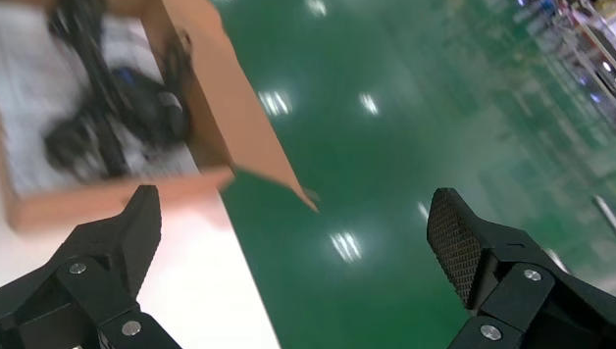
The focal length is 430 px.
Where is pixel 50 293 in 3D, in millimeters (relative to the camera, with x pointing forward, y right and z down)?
(93, -59, 28)

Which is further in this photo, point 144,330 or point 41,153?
point 41,153

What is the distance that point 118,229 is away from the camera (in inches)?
4.45

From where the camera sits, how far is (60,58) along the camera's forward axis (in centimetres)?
36.0

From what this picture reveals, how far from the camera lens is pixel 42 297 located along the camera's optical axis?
0.09 m

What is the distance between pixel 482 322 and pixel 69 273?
89mm

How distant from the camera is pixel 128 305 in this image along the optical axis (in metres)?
0.09

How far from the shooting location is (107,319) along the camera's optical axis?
0.265ft

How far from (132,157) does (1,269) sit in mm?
128

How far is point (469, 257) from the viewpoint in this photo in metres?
0.13

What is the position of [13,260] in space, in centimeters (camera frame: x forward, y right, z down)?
(29.7, -21.8, 6.4)

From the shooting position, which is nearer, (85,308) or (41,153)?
(85,308)

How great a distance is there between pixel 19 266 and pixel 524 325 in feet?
1.09

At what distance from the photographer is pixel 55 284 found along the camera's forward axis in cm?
9.5

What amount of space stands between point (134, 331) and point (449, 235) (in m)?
0.10

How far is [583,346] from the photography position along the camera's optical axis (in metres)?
0.10

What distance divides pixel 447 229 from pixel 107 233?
0.10 meters

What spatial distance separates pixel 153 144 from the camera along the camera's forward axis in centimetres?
36.9

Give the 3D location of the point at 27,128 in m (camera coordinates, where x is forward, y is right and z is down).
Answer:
(0.318, -0.221, -0.036)

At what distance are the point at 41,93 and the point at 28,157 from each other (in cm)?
6.0
